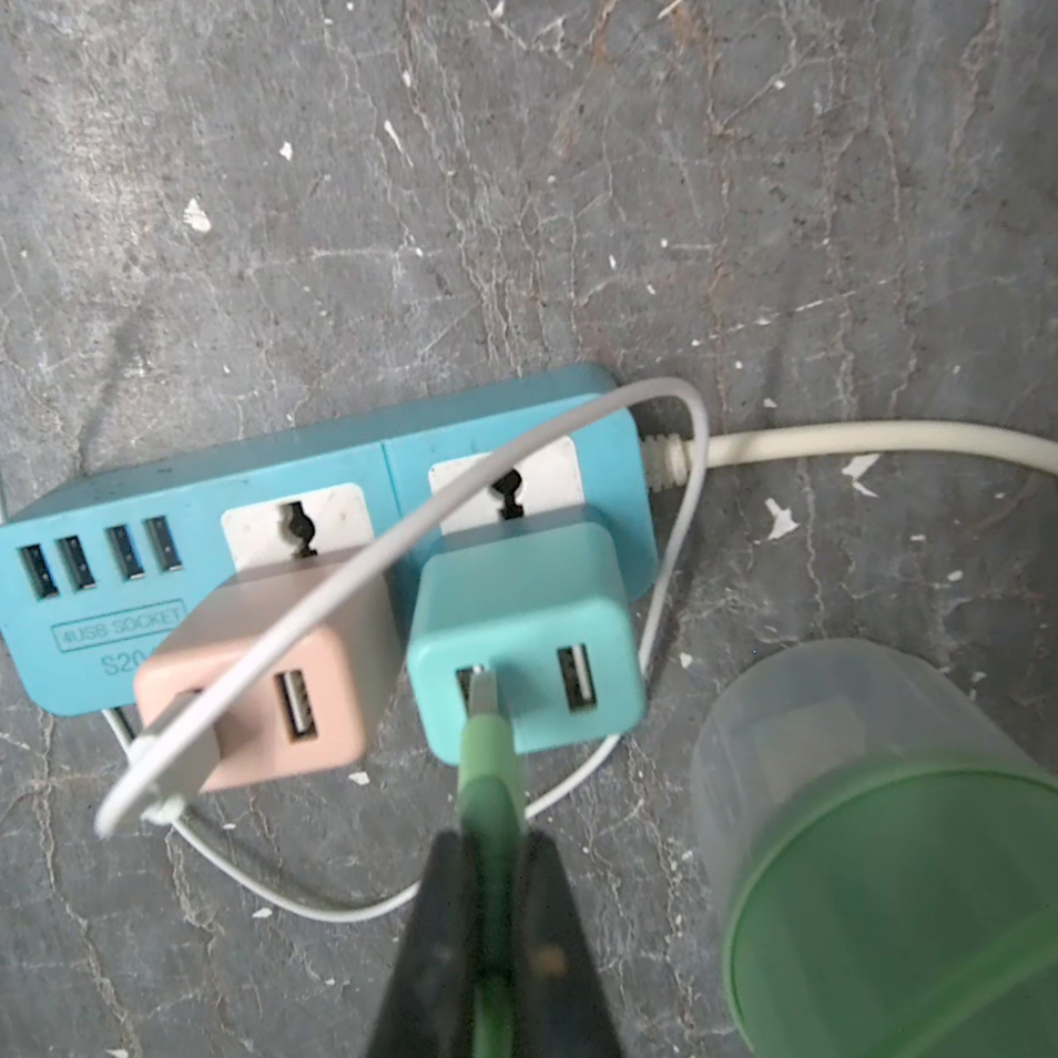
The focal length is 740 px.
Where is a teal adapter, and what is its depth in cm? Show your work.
Pixel: (519, 610)
Endpoints: (405, 656), (630, 616)
Size in the image = sqrt((630 - 405)^2 + (656 - 616)^2) = 229 px
Real size: about 3.9 cm
Distance = focal length * real size / size in the image = 740 * 3.9 / 229 = 12.6 cm
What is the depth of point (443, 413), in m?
0.17
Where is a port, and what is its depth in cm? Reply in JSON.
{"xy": [291, 679], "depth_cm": 13.0}
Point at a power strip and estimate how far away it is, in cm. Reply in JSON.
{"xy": [98, 568], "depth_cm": 17.3}
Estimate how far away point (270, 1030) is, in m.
0.25
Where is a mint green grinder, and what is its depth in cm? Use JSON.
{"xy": [882, 832], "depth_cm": 14.2}
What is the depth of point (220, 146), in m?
0.18
